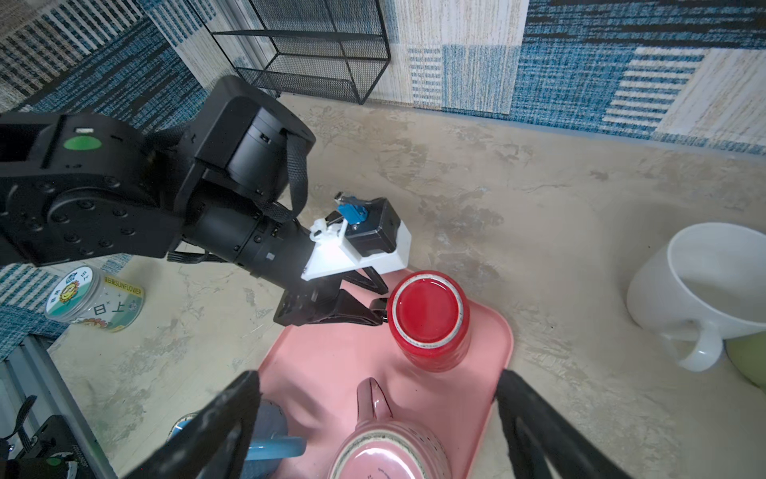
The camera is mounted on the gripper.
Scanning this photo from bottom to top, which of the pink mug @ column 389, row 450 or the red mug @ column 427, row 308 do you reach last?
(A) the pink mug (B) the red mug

(B) the red mug

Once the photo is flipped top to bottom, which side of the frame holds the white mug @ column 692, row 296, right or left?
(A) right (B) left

(A) right

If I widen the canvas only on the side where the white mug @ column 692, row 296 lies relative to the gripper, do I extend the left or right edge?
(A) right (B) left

(A) right

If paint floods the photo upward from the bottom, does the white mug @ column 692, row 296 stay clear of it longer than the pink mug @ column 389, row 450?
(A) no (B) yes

(B) yes

